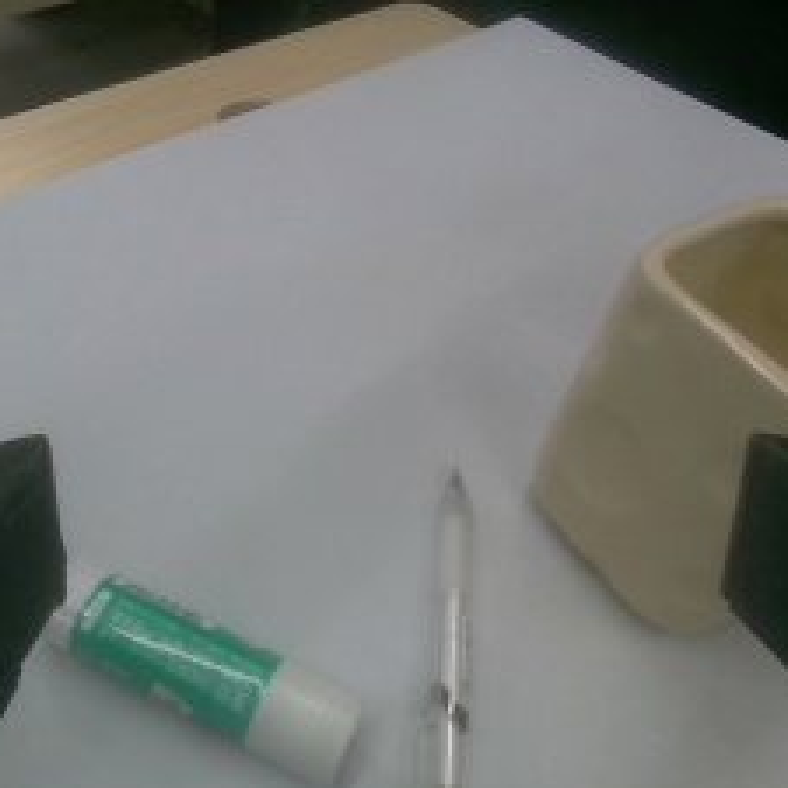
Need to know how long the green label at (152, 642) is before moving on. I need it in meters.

Looks like 0.054 metres.

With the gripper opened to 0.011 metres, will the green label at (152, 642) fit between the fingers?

no

